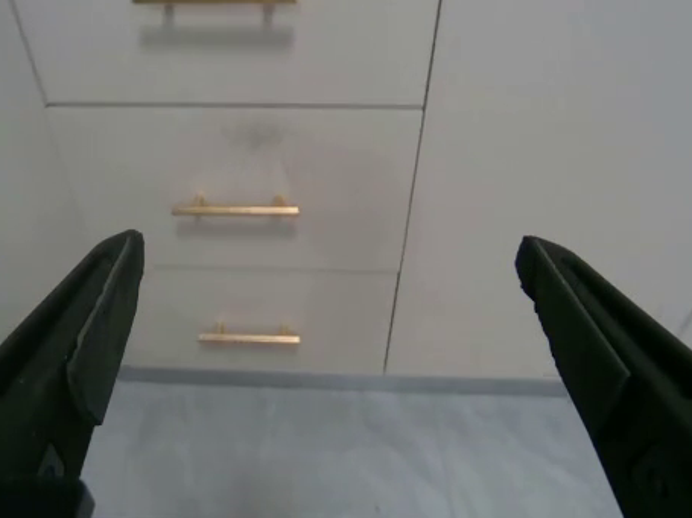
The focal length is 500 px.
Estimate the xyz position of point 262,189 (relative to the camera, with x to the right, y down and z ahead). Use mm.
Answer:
(-94, -77, 546)

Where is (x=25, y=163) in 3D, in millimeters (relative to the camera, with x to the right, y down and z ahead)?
(-356, -106, 517)

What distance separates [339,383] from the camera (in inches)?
33.87

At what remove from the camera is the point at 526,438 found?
822mm

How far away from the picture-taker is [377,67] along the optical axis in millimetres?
462

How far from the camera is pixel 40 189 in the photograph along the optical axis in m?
0.54

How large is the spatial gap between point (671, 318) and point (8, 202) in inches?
34.51

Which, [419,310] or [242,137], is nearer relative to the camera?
[242,137]

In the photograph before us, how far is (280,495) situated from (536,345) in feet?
1.43

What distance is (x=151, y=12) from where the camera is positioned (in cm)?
41.9

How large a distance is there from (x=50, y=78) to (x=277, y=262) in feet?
1.03

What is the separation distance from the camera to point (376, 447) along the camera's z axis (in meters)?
0.79

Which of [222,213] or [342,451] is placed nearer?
[222,213]

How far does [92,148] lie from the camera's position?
1.656 feet

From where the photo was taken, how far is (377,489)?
74.4 centimetres

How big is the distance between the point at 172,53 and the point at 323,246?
0.891 feet

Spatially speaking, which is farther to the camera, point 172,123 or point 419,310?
point 419,310

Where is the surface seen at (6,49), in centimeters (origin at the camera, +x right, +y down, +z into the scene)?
(-31.7, -19.7, 43.3)

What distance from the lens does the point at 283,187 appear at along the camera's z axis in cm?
54.6

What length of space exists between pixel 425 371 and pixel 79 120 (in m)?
0.58

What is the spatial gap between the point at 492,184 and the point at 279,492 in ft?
1.75
